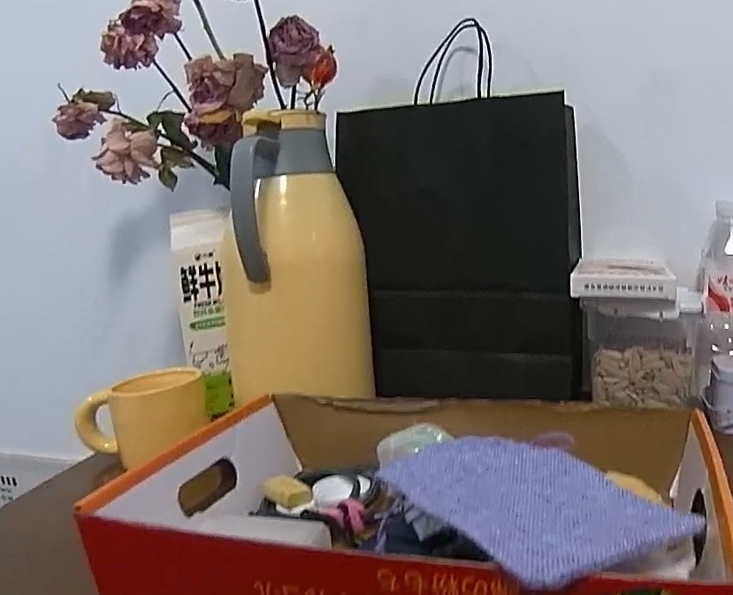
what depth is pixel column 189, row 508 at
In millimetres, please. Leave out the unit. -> 398
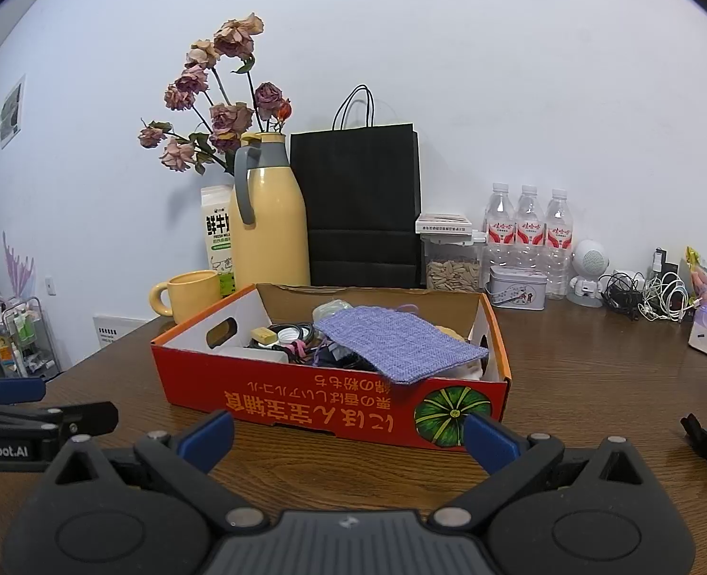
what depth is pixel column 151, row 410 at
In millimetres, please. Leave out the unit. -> 316
